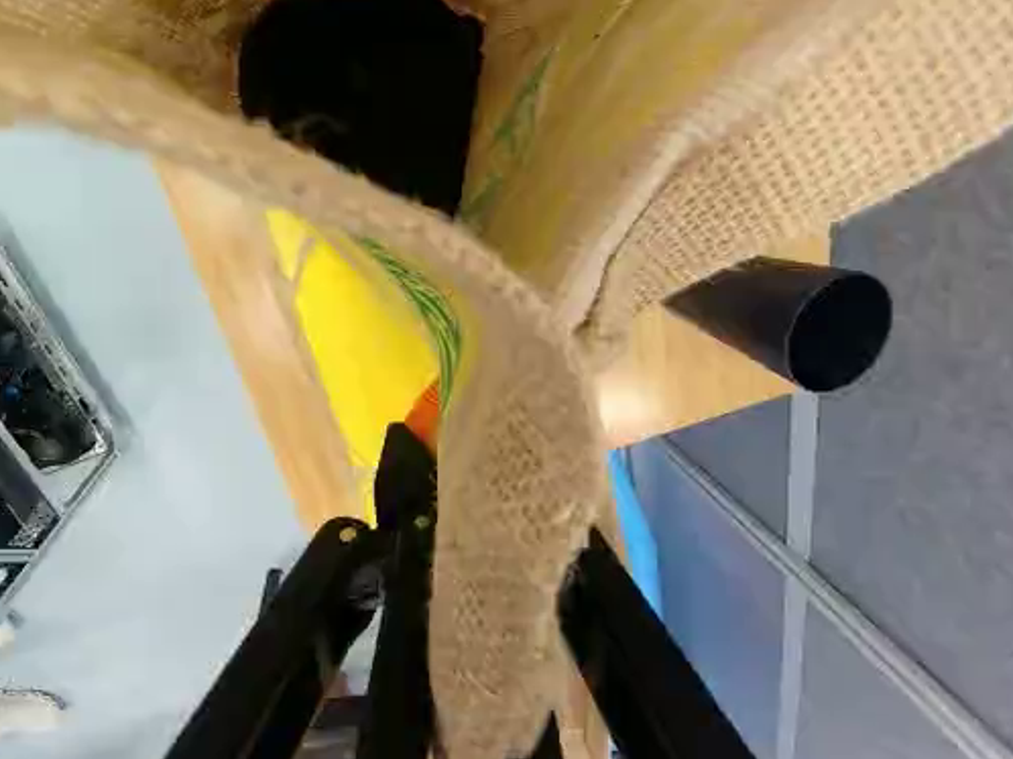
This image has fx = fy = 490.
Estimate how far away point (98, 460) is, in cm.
109.5
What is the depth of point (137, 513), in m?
1.20
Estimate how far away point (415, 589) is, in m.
0.11
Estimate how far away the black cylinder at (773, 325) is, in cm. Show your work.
Real span ~ 7.6 cm
Opposite edges: (754, 360), (808, 264)
Apparent span = sqrt((808 - 754)**2 + (360 - 264)**2) = 110 px
Depth = focal length * real span / apparent span = 490 * 7.6 / 110 = 33.9 cm
